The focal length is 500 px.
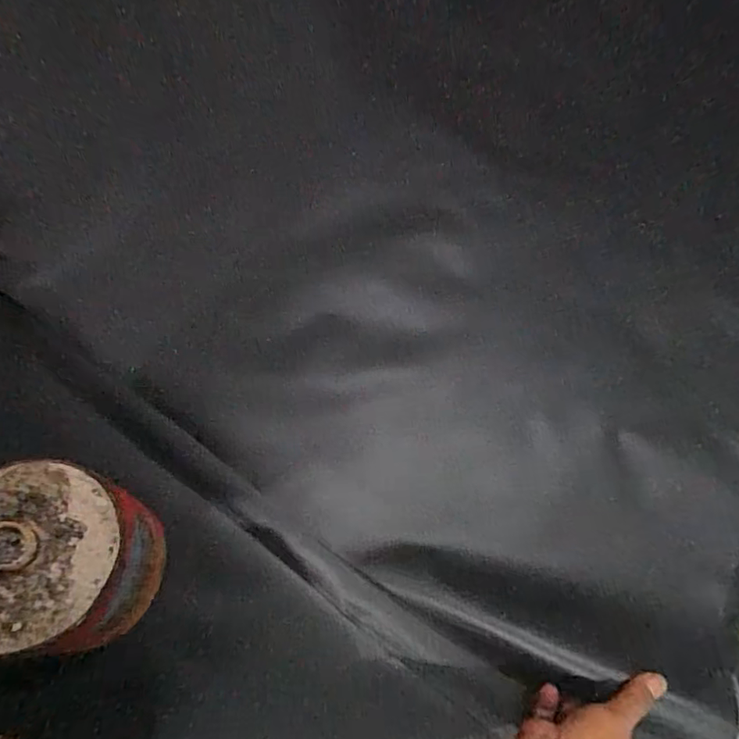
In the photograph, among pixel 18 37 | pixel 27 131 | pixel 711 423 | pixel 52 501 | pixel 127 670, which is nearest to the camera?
pixel 52 501

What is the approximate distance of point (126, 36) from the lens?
28.98 inches

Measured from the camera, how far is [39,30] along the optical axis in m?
0.737

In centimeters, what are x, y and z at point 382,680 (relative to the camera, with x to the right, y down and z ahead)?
(1.2, 30.4, 49.7)

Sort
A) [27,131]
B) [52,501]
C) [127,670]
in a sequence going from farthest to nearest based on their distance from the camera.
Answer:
[27,131] → [127,670] → [52,501]

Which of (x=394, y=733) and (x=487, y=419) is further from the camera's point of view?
(x=487, y=419)

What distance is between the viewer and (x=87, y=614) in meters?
0.373

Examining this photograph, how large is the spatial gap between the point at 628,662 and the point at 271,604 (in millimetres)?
337

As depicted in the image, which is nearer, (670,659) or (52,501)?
(52,501)

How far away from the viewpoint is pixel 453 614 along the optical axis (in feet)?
1.667

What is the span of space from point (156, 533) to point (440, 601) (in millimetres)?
292

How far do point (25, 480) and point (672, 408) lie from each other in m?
0.656

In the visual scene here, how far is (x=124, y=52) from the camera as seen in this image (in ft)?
2.437

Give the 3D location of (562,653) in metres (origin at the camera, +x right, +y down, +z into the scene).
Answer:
(0.180, 0.265, 0.478)

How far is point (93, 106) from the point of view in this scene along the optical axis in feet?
2.590

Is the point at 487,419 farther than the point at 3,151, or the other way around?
the point at 3,151

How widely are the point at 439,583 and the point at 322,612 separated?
12.3cm

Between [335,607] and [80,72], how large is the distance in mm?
854

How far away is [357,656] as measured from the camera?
50.5cm

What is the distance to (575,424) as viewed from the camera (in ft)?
1.991

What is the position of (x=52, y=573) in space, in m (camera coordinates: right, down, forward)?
(-0.237, 0.152, 0.373)

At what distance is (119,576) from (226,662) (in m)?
0.161

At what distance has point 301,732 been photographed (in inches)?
18.81
